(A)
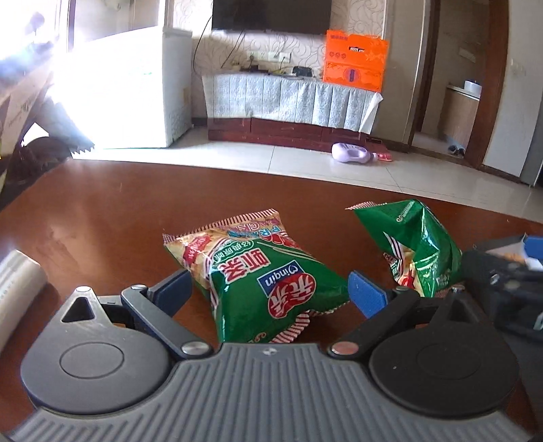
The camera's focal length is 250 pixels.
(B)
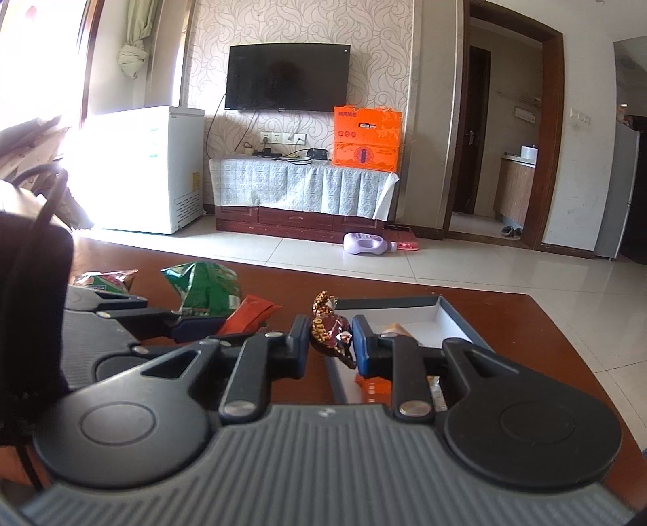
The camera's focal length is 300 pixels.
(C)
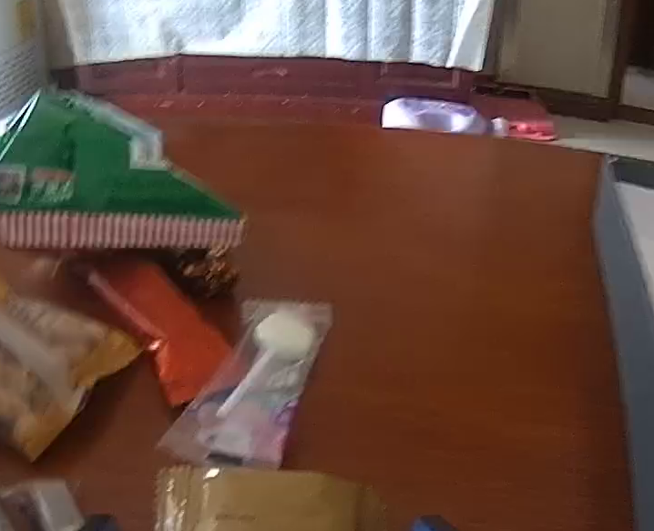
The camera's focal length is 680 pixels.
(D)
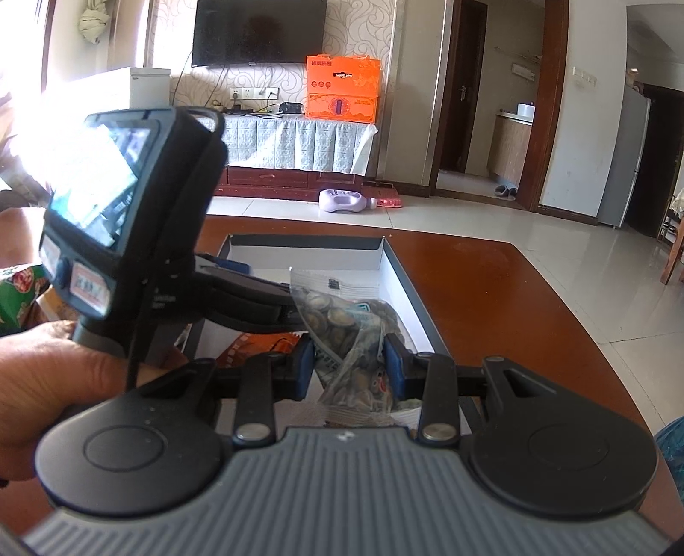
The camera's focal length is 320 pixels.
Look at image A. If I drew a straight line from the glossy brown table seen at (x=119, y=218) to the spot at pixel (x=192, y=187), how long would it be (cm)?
12

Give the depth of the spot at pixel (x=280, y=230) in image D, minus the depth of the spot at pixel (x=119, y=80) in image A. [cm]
-96

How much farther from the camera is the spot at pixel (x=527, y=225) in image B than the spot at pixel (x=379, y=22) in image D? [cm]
76

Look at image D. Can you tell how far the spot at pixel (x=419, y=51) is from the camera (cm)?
183

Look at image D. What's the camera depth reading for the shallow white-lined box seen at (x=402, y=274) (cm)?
31

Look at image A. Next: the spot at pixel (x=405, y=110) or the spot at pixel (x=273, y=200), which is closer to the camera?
spot at pixel (x=273, y=200)

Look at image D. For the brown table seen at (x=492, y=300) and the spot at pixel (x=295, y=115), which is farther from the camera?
spot at pixel (x=295, y=115)

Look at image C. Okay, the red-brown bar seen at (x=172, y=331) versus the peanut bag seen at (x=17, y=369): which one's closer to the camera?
peanut bag

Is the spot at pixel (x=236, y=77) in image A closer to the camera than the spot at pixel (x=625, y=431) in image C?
no

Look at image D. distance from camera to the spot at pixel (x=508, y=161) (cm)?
304

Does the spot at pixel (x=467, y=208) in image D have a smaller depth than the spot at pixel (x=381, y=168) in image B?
no

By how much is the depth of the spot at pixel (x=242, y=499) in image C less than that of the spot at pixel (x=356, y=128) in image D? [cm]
157

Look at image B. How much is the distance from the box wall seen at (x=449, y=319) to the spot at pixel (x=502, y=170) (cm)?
376

